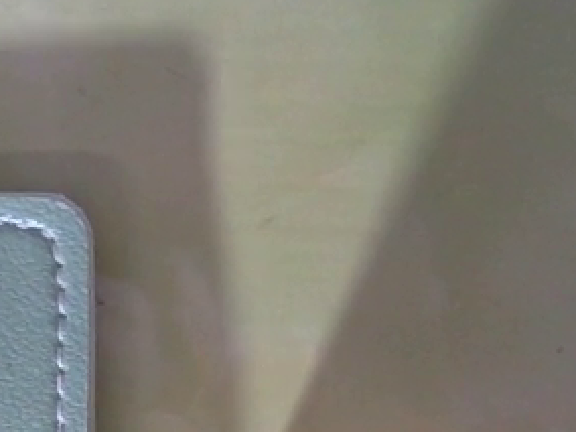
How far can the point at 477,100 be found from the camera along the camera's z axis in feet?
0.28

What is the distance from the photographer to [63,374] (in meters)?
0.09

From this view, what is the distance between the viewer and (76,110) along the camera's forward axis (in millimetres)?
87

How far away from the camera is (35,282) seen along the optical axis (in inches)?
3.31

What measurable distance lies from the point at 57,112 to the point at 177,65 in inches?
0.56

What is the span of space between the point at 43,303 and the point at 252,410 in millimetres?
27

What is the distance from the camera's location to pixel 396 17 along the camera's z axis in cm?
8.5

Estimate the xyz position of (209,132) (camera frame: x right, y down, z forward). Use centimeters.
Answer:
(-0.9, -0.9, 8.7)

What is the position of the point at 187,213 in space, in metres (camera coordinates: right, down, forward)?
(-0.011, 0.000, 0.088)

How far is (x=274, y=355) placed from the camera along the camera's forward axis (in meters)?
0.09

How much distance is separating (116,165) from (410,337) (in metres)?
0.04

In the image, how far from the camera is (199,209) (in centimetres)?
8.8

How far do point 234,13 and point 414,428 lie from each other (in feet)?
0.16

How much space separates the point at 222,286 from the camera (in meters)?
0.09

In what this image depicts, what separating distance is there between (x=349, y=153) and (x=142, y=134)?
0.074ft

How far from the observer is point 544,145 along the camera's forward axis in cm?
8.6

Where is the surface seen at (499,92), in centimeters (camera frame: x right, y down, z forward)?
(2.2, -1.3, 8.6)
